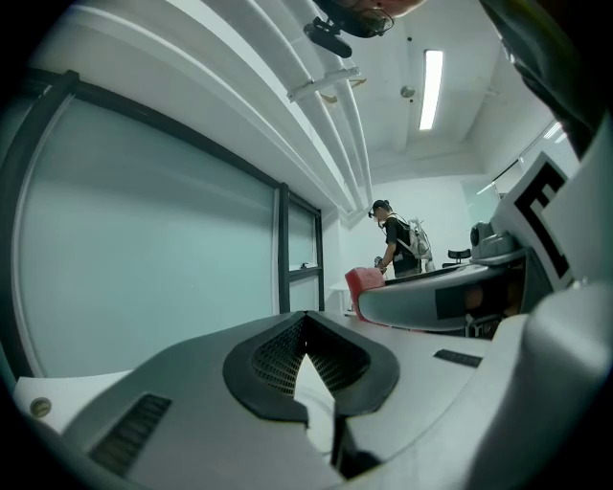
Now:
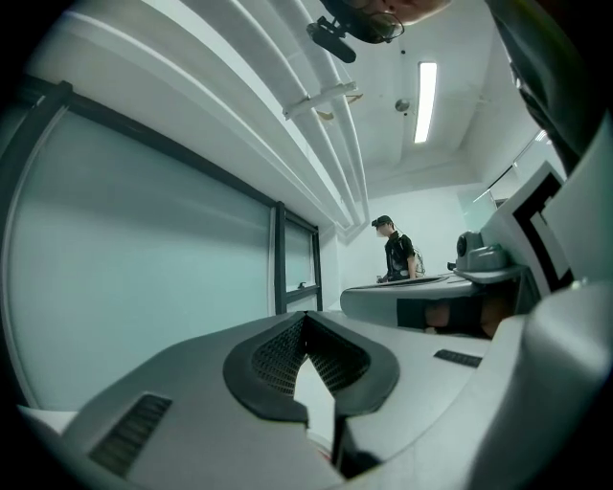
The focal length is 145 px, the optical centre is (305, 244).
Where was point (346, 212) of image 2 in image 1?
[349, 197]
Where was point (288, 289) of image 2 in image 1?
[291, 268]
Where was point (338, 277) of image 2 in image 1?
[340, 259]
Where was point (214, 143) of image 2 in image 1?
[221, 125]
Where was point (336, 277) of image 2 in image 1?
[338, 259]
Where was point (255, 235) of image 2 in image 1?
[259, 216]
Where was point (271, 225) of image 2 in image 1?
[275, 206]
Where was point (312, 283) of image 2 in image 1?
[314, 264]
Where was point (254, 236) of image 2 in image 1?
[258, 217]
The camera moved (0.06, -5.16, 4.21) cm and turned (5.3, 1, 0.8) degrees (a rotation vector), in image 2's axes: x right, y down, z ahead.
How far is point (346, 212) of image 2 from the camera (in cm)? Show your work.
In image 1: (349, 197)
Lens distortion: small
With the camera's turn undone = (349, 197) rotated by (-5.3, -1, -0.8) degrees = (345, 211)
Shift in x = 345 − 346 = -1 px, too small to triangulate
Estimated depth ≈ 224.4 cm
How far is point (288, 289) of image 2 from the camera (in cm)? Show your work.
In image 1: (291, 268)
Lens distortion: small
With the camera's turn undone = (291, 268) rotated by (-5.3, -1, -0.8) degrees = (289, 282)
Shift in y = 282 − 289 = -7 px, too small to triangulate
Estimated depth ≈ 141.6 cm
